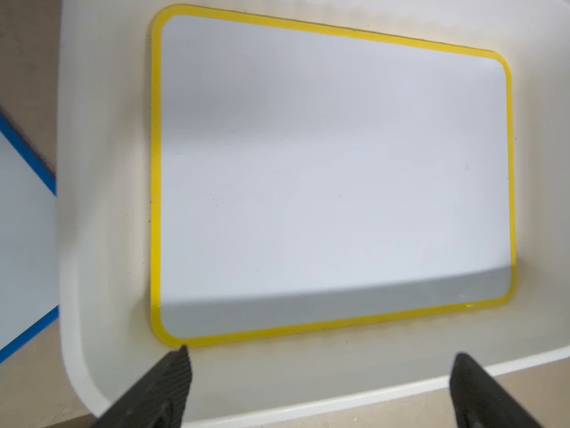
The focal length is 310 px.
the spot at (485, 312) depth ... 26.0 cm
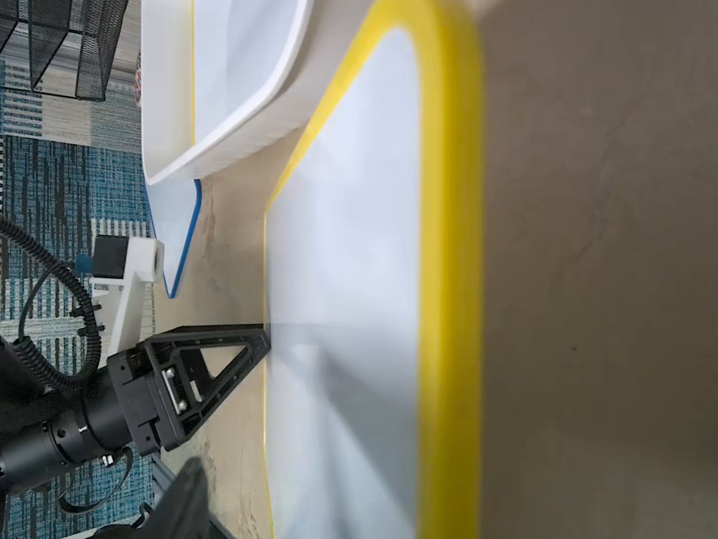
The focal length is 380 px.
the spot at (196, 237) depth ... 48.4 cm
